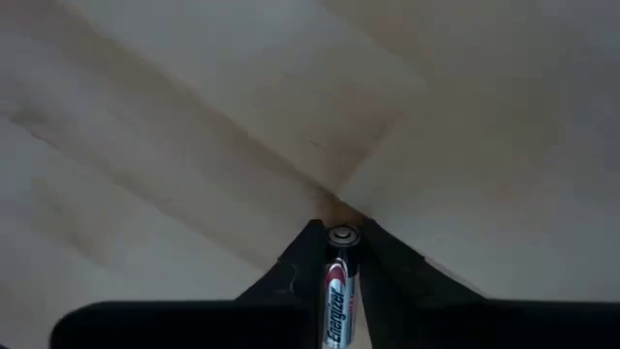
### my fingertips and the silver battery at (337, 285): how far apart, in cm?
1.9

